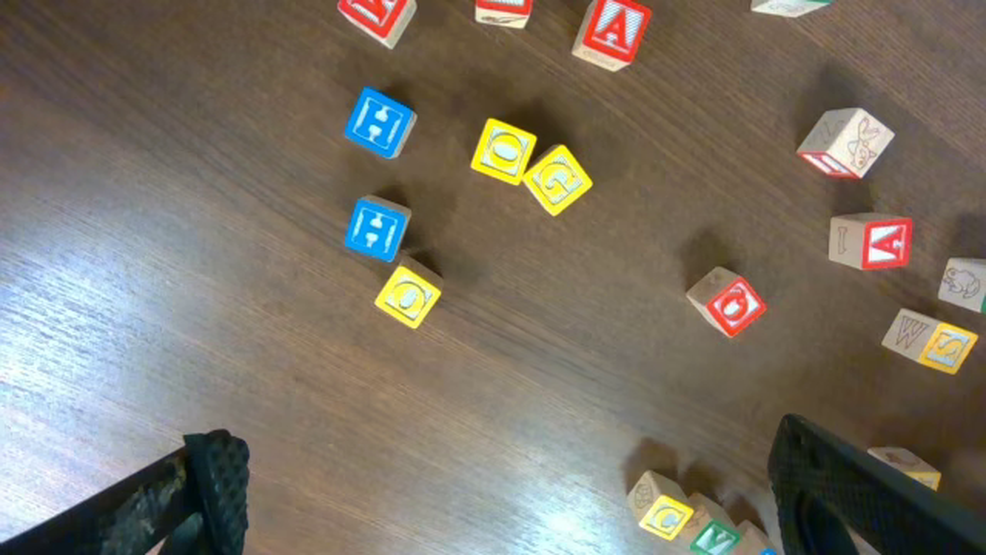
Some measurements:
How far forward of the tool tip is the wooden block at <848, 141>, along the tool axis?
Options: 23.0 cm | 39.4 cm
23.0 cm
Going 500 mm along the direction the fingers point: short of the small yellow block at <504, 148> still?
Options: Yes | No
No
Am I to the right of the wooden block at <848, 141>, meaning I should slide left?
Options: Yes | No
No
